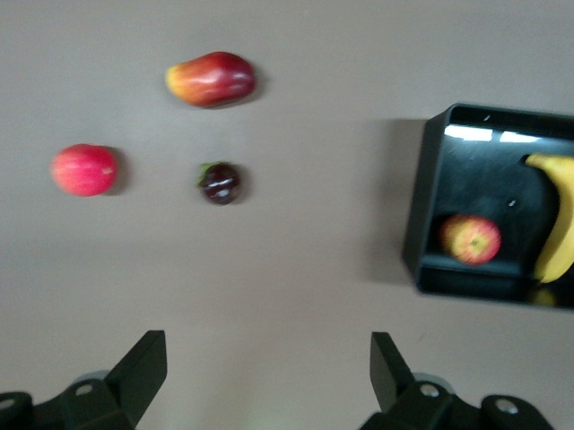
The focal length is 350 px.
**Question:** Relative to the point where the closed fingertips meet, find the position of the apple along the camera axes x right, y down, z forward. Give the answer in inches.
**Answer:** (10.1, -1.3, 11.9)

